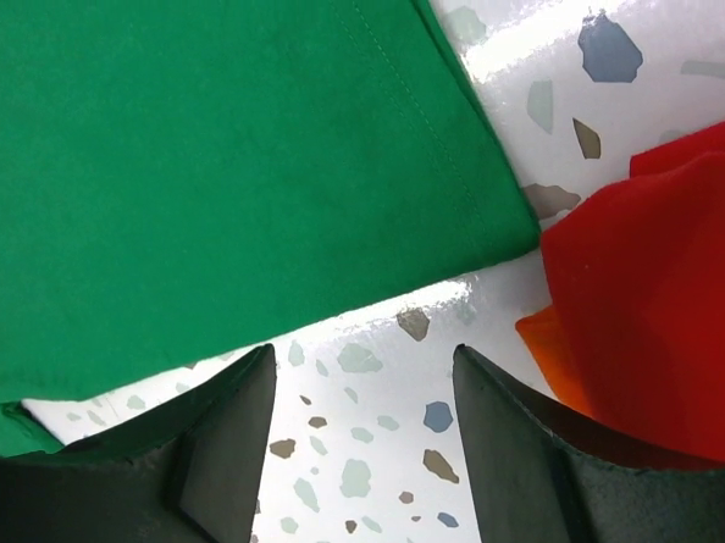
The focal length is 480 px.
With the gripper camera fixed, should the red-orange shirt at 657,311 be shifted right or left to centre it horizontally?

Left

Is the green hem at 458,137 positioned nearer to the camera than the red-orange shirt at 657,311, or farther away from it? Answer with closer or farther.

Farther

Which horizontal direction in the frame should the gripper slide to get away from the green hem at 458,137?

Left

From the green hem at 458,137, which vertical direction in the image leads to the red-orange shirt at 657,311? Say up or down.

Down

